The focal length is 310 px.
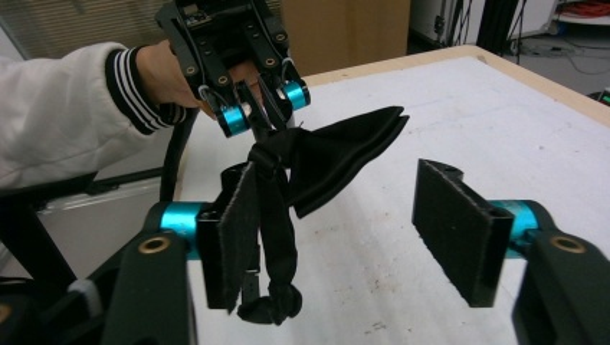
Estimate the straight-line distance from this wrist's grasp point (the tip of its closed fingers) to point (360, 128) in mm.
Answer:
40

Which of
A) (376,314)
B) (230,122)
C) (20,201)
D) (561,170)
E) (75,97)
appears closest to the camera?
(230,122)

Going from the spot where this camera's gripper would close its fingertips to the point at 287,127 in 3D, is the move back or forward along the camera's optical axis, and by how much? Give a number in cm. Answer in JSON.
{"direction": "forward", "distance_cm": 5.2}

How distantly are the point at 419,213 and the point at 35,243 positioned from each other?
0.608 meters

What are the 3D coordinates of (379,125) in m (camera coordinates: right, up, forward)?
(0.032, 0.020, 0.135)

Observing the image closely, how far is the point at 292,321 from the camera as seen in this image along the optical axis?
0.768ft

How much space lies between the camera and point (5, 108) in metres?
0.295

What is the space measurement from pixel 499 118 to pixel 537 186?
0.425 feet

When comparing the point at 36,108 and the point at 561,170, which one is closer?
the point at 36,108

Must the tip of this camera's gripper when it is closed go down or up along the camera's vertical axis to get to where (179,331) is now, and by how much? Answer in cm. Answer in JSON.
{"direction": "down", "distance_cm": 1.8}

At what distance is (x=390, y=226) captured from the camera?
0.958 ft

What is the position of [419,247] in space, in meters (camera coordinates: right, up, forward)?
(0.099, -0.066, 0.270)

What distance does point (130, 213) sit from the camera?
1.306 metres

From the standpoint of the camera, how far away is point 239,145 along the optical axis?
0.430 m

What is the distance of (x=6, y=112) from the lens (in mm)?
296

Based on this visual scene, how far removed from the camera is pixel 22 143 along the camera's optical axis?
12.10 inches

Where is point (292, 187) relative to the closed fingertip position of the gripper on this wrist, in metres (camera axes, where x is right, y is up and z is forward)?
(-0.015, -0.001, 0.031)

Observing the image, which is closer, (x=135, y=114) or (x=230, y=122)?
(x=230, y=122)

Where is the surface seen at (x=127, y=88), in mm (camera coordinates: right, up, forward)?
(-160, 75, 279)

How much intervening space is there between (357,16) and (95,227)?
1.693 m

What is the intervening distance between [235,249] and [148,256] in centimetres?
2.0

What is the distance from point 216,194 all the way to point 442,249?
0.998 ft

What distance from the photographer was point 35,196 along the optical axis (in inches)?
16.52

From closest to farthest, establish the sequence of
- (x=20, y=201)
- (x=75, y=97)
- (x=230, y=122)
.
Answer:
1. (x=230, y=122)
2. (x=75, y=97)
3. (x=20, y=201)

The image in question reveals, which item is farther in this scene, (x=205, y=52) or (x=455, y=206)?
(x=205, y=52)

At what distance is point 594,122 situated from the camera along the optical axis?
37.4cm

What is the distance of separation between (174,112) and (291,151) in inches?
8.07
